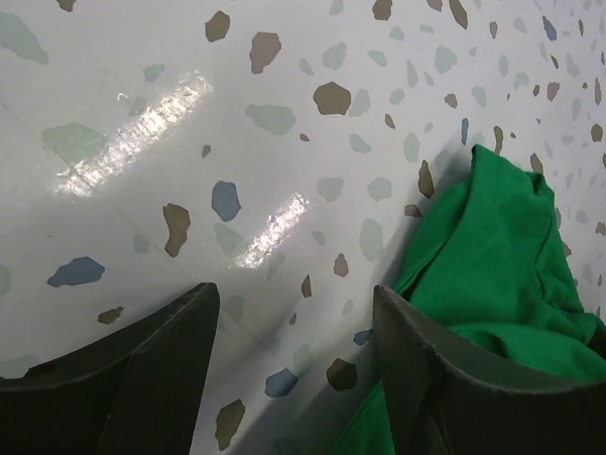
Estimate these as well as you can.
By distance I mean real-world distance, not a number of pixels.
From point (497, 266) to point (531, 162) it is 10.3 centimetres.
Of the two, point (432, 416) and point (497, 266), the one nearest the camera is point (432, 416).
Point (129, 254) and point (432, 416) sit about 11.0 centimetres from each other.
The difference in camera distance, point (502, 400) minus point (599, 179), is -26.9 centimetres.
